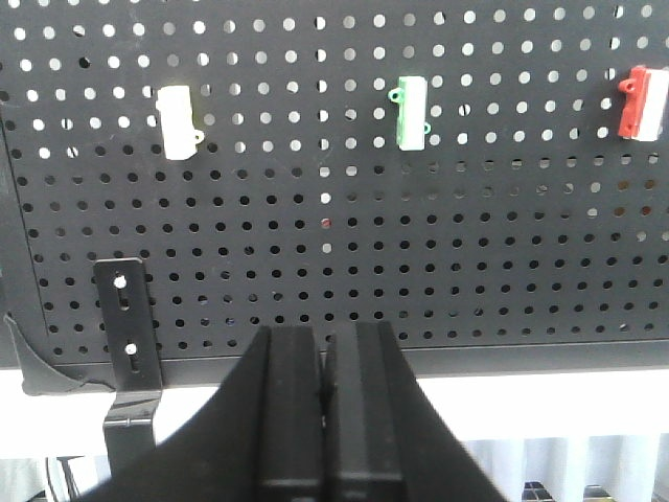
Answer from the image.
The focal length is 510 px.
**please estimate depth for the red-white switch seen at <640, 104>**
Roughly 28.0 centimetres

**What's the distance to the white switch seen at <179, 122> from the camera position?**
Roughly 27.7 centimetres

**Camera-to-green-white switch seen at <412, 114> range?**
Roughly 27.8 centimetres

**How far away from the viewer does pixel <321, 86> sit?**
Roughly 29.1 centimetres

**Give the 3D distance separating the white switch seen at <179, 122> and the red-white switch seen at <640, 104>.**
Roughly 24.8 centimetres

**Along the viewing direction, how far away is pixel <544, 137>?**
Roughly 30.3 centimetres

